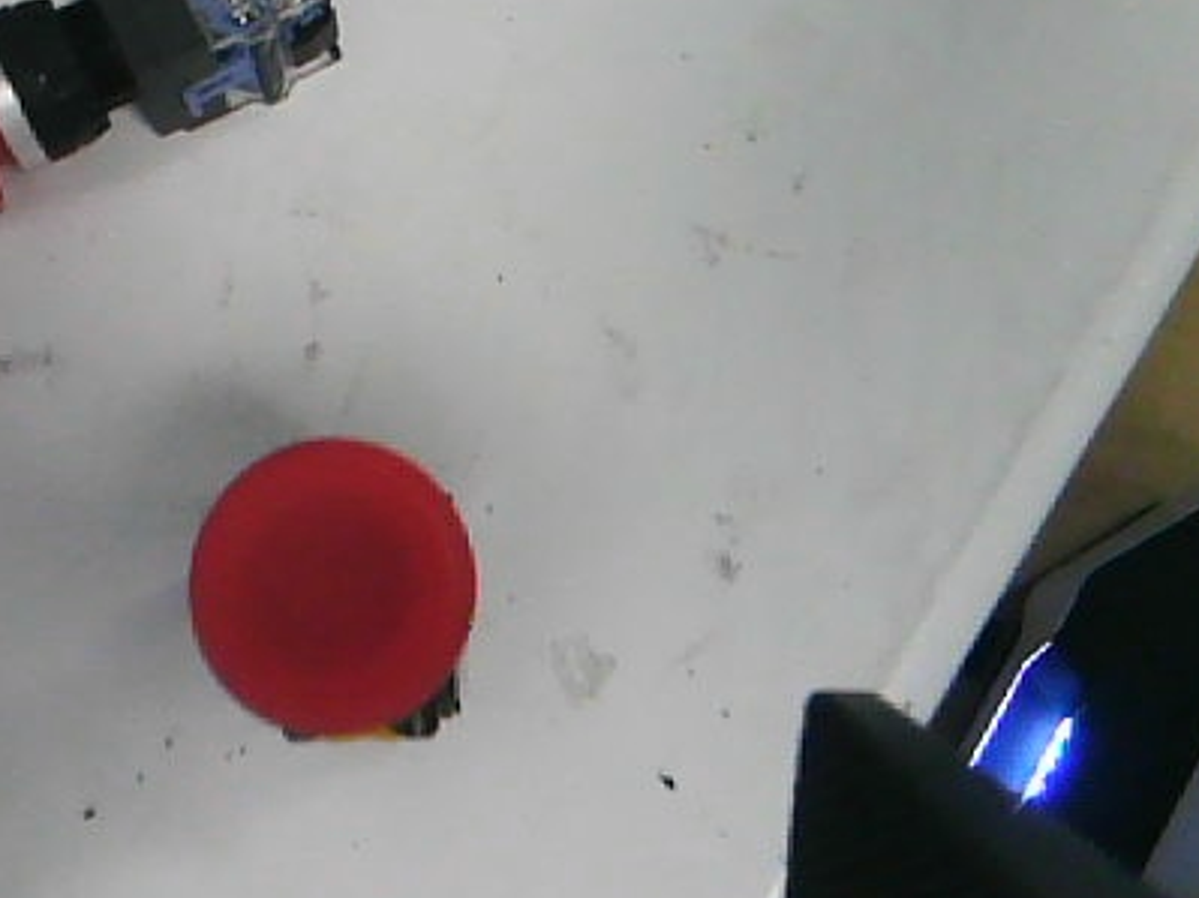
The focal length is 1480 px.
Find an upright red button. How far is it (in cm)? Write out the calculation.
Location: (335, 590)
Edges: (335, 439), (335, 737)
Size in pixels = 737 - 439 = 298 px
Physical size: about 3.8 cm
Depth = focal length * physical size / size in pixels = 1480 * 3.8 / 298 = 18.9 cm
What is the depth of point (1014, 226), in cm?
29.6
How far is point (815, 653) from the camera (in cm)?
28.4
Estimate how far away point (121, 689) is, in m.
0.287
